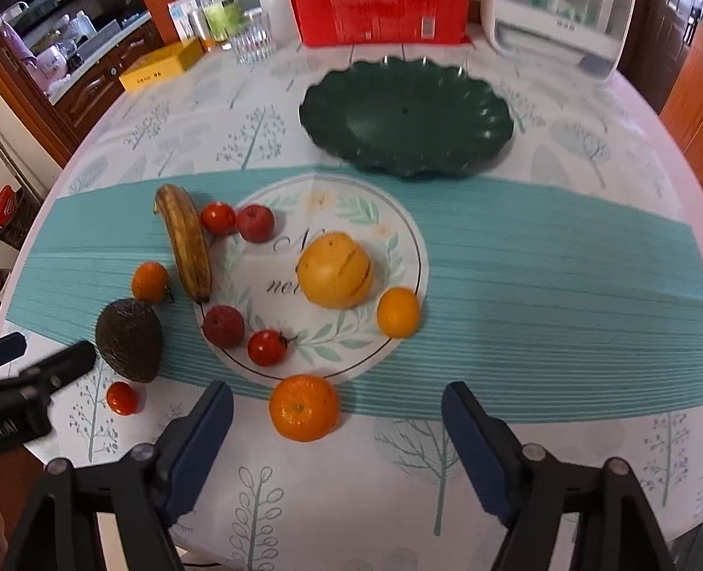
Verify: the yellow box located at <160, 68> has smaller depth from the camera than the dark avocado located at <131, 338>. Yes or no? No.
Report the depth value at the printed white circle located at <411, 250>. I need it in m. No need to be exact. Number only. 0.27
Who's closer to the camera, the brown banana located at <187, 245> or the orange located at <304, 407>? orange
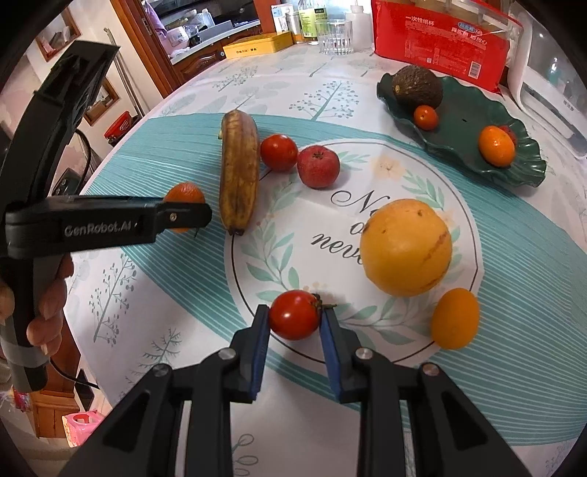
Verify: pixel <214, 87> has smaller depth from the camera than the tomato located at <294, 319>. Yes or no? No.
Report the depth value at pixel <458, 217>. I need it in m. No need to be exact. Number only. 0.14
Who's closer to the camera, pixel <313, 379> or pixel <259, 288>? pixel <313, 379>
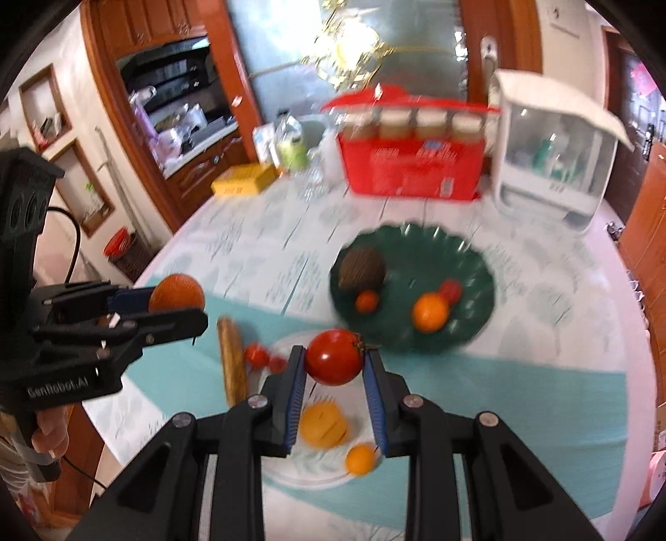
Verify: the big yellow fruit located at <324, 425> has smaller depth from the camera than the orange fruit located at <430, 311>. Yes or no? Yes.
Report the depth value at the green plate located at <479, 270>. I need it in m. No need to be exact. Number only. 0.33
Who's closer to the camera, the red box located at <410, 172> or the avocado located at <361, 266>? avocado
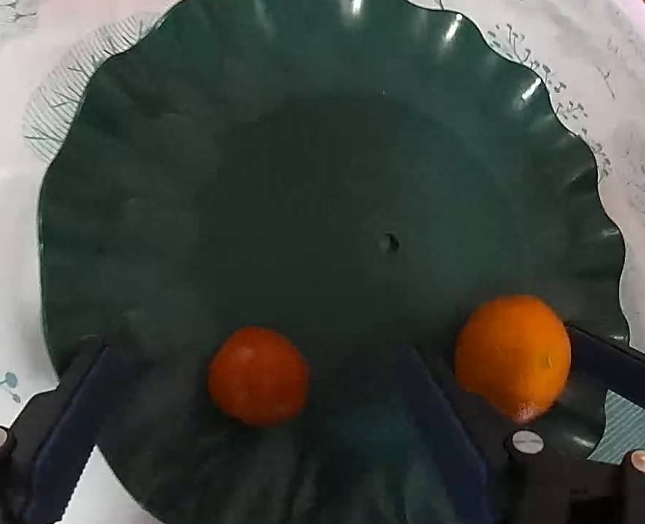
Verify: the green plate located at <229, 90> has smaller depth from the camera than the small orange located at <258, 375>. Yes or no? No.
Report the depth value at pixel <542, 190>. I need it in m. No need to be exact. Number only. 0.19
